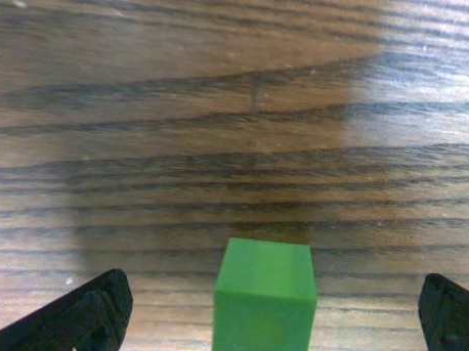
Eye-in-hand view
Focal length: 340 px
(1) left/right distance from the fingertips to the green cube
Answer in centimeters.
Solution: left 0.2 cm
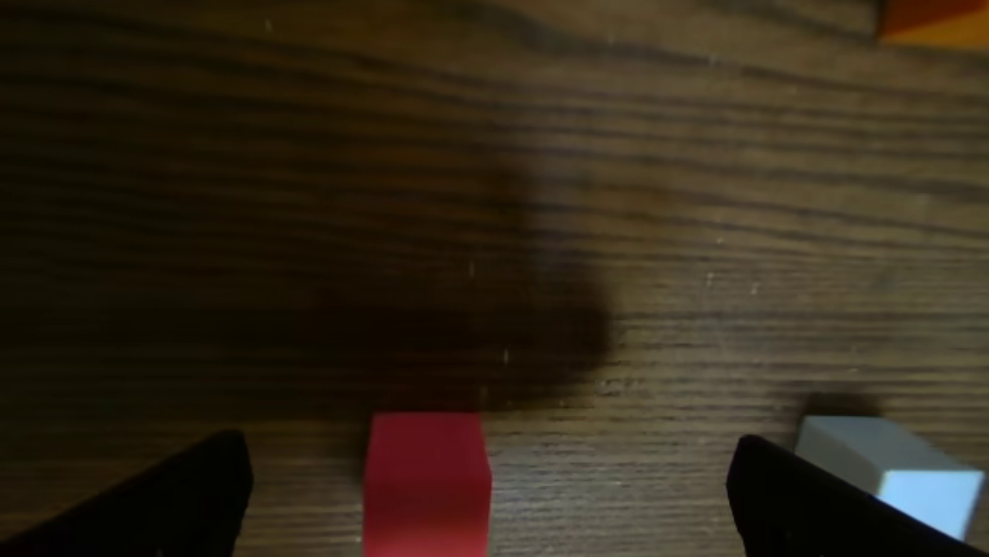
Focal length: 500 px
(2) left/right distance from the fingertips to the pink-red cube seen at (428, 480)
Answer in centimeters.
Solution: left 1.1 cm
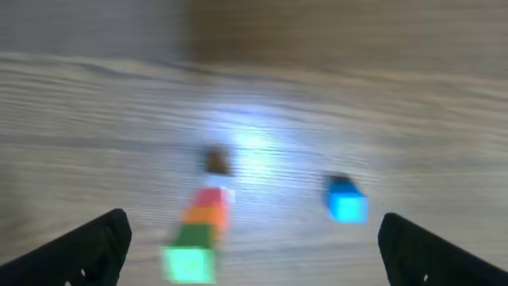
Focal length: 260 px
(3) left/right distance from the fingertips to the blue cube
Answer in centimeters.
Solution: right 8.1 cm
